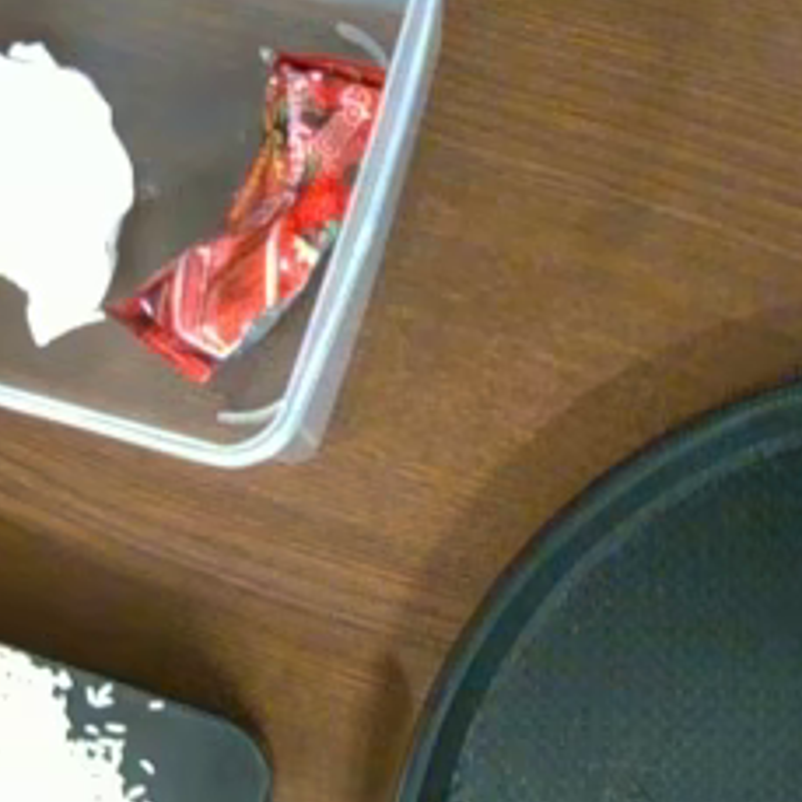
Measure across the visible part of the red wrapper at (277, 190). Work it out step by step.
Real size: about 11.7 cm
Edge pixels: (164, 356), (364, 64)
Size in pixels = sqrt((364 - 164)^2 + (356 - 64)^2) = 354 px
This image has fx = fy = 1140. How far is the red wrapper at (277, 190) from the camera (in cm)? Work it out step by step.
Distance from the camera = focal length * real size / size in pixels = 1140 * 11.7 / 354 = 37.7 cm
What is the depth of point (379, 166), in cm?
35.5
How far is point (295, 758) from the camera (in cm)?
39.2
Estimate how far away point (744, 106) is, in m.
0.391
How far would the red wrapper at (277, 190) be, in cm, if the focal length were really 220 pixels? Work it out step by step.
Distance from the camera = focal length * real size / size in pixels = 220 * 11.7 / 354 = 7.3 cm
